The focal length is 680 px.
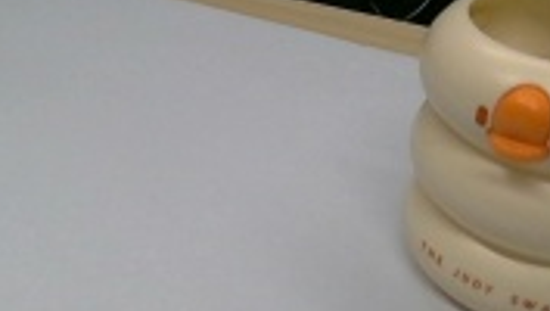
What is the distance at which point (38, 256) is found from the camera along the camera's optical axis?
27.6cm

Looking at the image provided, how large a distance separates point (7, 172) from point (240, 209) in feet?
0.406

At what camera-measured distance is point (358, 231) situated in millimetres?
290

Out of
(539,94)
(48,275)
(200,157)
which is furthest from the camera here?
(200,157)

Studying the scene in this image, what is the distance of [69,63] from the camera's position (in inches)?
17.21

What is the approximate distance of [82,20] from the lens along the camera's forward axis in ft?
1.637

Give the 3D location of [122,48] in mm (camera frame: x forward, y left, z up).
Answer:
(454, 104, 73)

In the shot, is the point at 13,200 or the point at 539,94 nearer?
the point at 539,94

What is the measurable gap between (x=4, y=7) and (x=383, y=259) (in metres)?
0.398

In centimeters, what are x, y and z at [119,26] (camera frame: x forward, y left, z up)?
(49.0, 11.4, 9.5)

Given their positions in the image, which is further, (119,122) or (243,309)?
(119,122)

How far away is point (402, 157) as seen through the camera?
0.337 metres

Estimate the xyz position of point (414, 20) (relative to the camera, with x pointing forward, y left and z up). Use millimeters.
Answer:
(1702, -337, 330)

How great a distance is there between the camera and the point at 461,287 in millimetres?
240

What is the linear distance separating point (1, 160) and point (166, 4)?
225 millimetres

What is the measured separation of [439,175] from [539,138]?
43mm

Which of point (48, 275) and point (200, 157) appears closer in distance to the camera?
point (48, 275)

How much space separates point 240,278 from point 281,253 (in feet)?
0.073

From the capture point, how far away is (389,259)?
27.5 cm

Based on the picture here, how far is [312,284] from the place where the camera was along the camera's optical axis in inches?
10.37

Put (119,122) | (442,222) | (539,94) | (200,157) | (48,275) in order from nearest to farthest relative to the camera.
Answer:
(539,94)
(442,222)
(48,275)
(200,157)
(119,122)

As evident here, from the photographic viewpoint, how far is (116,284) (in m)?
0.263

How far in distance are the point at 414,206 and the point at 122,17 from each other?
12.67 inches
